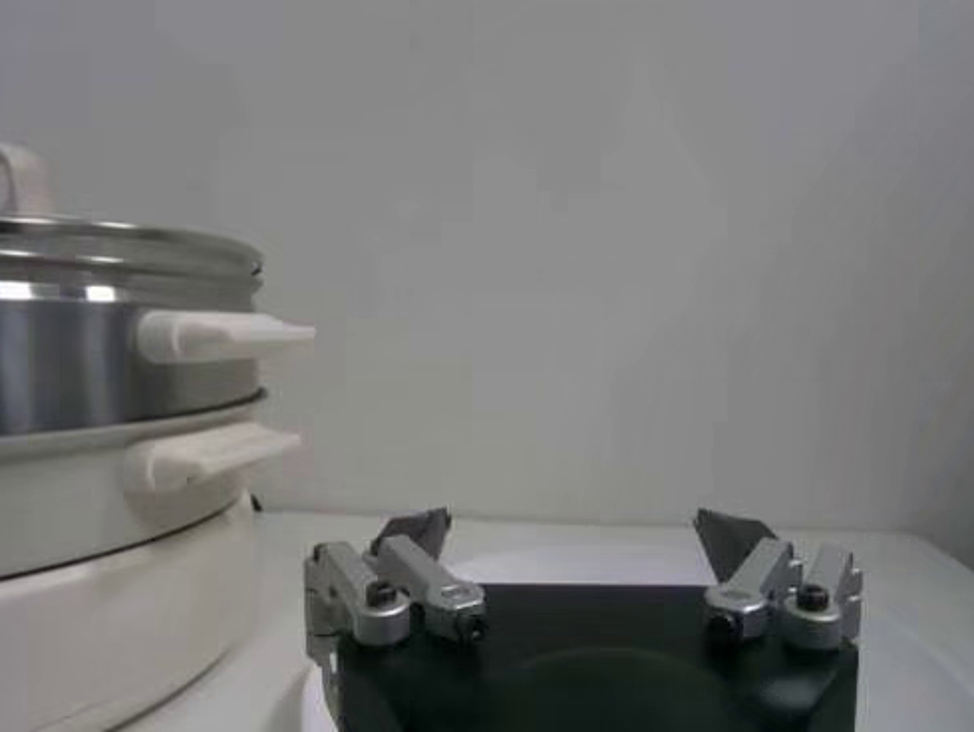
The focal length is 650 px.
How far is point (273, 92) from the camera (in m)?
0.63
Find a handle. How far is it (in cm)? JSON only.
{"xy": [175, 460], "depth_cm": 28.9}
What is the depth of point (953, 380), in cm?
59.7
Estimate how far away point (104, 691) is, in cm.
28.7
